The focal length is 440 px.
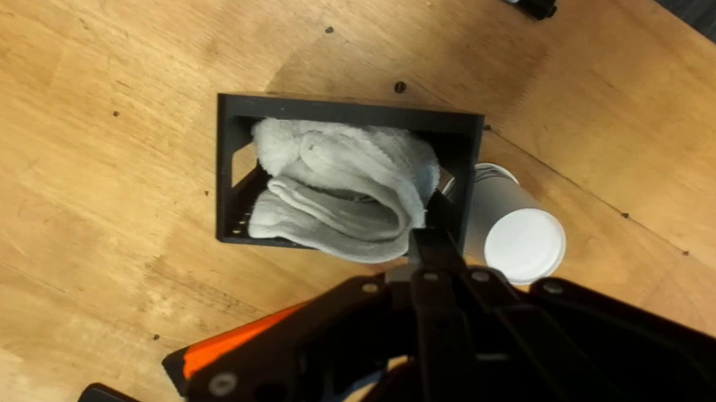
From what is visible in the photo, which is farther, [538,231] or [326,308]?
[538,231]

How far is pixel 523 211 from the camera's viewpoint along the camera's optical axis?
27.3cm

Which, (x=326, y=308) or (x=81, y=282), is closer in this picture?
(x=326, y=308)

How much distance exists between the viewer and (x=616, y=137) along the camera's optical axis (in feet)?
1.18

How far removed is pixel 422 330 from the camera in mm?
95

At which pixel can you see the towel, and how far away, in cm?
(350, 159), 22.7 cm

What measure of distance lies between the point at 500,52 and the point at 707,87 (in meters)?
0.17

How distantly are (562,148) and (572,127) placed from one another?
0.02 meters

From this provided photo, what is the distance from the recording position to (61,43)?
0.33 m

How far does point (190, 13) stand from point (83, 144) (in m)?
0.14

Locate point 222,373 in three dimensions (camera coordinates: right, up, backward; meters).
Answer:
(-0.027, -0.035, -0.087)

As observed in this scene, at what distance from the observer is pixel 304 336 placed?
9.9 centimetres

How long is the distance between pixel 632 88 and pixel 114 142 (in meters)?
0.41

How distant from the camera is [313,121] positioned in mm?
216

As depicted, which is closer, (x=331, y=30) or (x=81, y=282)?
(x=331, y=30)

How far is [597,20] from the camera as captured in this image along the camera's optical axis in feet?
1.10

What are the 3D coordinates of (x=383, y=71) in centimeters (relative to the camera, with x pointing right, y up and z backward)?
(2.0, 10.2, -34.0)

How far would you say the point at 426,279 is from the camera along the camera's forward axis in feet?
0.41

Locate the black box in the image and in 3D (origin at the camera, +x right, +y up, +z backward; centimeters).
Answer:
(350,106), at (-0.4, 4.7, -21.7)
